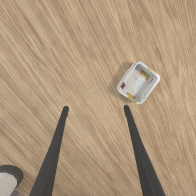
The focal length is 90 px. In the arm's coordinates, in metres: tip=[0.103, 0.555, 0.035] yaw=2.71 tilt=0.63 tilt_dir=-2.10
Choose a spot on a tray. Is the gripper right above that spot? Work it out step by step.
Tray: pixel (137, 82)
Where the gripper would land if lowered vertically: (93, 93)
Error right in the image ≈ 0.128 m
Error up in the image ≈ 0.027 m
Image right, in the arm's axes = (cos(yaw), sin(yaw)) = (cos(2.71), sin(2.71)) = (-0.908, 0.418)
Image up, in the arm's axes = (-sin(yaw), cos(yaw)) = (-0.418, -0.908)
Move = error right · image right + error up · image up = 0.128 · (-0.908, 0.418) + 0.027 · (-0.418, -0.908) = (-0.128, 0.029) m
Goal = tip + move = (0.103, 0.555) + (-0.128, 0.029) = (-0.025, 0.584) m
Length of the move = √((-0.128)² + 0.029²) = 0.131 m
Lined up (within 0.02 m)? 0.131 ≥ 0.02, so no
